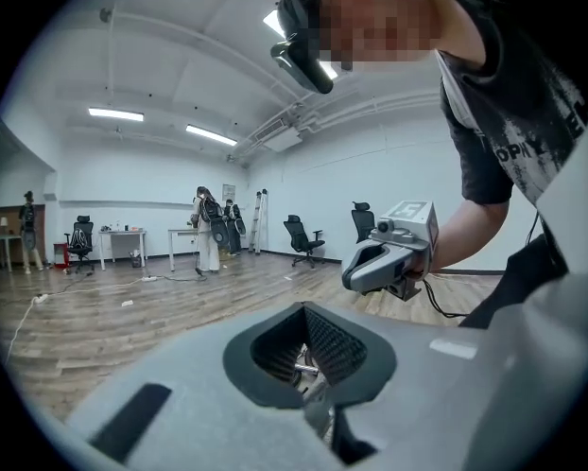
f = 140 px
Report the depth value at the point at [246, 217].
16.5 feet
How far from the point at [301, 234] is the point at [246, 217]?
9.2 feet
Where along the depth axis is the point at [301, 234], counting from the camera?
10.0 feet
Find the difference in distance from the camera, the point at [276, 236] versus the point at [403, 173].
6.9 feet
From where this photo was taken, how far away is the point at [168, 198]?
10.3 feet
